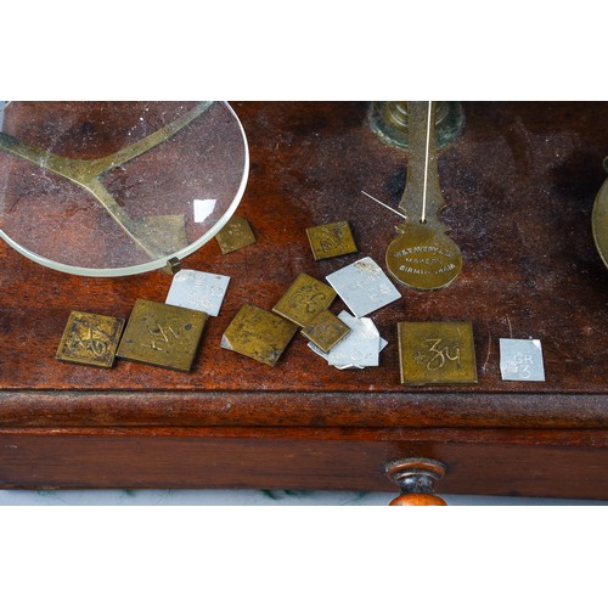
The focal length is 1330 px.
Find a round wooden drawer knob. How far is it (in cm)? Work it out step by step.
Position in the image: (416, 482)
Opposite edges: (387, 462), (446, 504)
Apparent size = √((446 - 387)² + (504 - 462)²) = 72 px
True size ≈ 1.8 cm
Distance from the camera = focal length · true size / apparent size = 1330 · 1.8 / 72 = 33.2 cm
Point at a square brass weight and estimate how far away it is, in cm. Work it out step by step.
Position in the image: (162, 335)
Opposite edges: (123, 336), (202, 333)
Apparent size = √((202 - 123)² + (336 - 333)²) = 79 px
True size ≈ 1.9 cm
Distance from the camera = focal length · true size / apparent size = 1330 · 1.9 / 79 = 32.0 cm
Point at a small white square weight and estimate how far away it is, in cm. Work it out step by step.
Position in the image: (364, 287)
Opposite edges: (328, 275), (398, 298)
Apparent size = √((398 - 328)² + (298 - 275)²) = 74 px
True size ≈ 1.8 cm
Distance from the camera = focal length · true size / apparent size = 1330 · 1.8 / 74 = 32.4 cm
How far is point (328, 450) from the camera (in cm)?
33.1
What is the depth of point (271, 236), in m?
0.339
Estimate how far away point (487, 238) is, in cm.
33.6
